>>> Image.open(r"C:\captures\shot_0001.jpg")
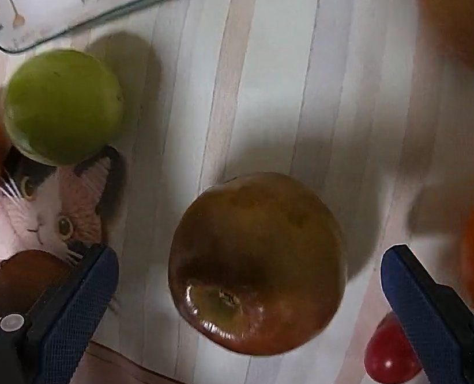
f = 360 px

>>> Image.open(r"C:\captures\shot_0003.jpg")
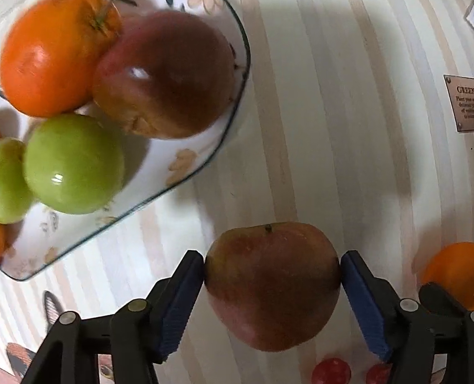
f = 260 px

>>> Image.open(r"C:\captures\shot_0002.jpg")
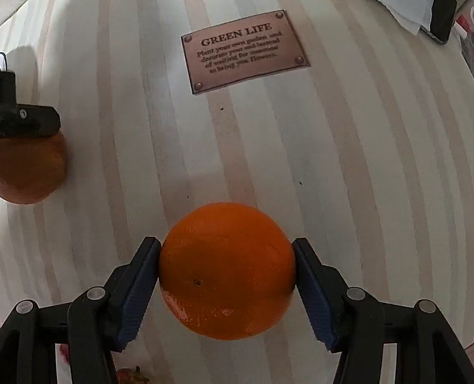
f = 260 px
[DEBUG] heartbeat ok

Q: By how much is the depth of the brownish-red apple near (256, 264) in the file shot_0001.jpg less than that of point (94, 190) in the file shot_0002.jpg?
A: 54 millimeters
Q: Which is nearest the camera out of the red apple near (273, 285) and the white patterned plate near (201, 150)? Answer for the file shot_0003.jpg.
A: The red apple
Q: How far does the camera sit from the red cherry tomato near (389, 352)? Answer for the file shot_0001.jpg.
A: 128 millimeters
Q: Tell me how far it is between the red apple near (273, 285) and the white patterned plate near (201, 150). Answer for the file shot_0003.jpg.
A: 77 millimeters
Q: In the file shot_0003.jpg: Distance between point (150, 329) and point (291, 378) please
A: 151 millimeters
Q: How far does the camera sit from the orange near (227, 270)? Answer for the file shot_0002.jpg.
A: 94 millimeters
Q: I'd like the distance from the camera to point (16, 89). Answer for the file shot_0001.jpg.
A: 129 millimeters
